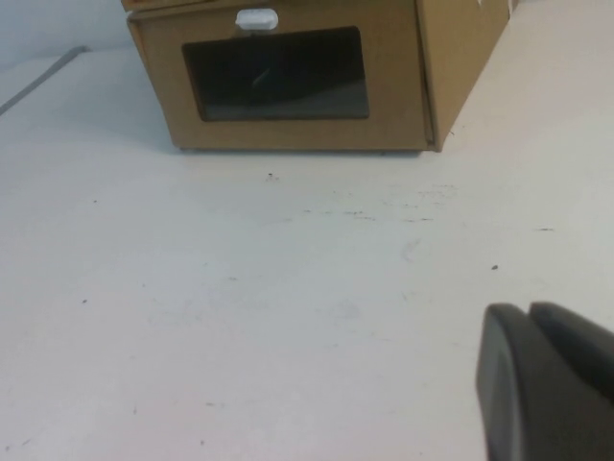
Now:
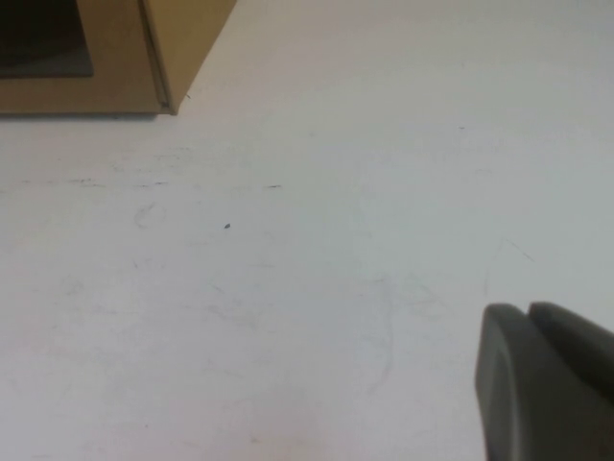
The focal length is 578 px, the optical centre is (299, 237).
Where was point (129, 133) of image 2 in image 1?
[396, 169]
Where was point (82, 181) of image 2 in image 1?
[355, 214]
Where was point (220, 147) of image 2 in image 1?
[485, 185]
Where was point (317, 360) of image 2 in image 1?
hidden
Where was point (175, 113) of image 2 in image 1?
[439, 150]
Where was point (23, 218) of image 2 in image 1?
[306, 244]
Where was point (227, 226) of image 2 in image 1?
[495, 267]
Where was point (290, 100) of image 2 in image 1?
[561, 136]
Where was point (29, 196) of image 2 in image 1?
[310, 225]
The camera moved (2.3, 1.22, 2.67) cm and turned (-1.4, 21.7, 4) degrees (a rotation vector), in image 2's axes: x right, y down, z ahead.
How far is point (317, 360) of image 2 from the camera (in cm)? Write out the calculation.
Same point in image 1: hidden, so can't triangulate
Depth by eye ≈ 27.1 cm
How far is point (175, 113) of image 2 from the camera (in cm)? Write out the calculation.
Same point in image 1: (439, 150)
Lens distortion: small
With the camera's turn undone = (439, 150) rotated by (1.4, -21.7, -4) degrees = (210, 135)
Parallax in x = 210 − 175 = 35 px
Pixels from centre = 210 − 299 = -89 px
Depth = (focal length × move right − pixels from centre × move ahead) ÷ parallax = (578 × 2.3 − (-89) × 2.67) ÷ 35 = (1329.4 − (-237.63)) ÷ 35 = 1567.03 ÷ 35 = 44.8 cm
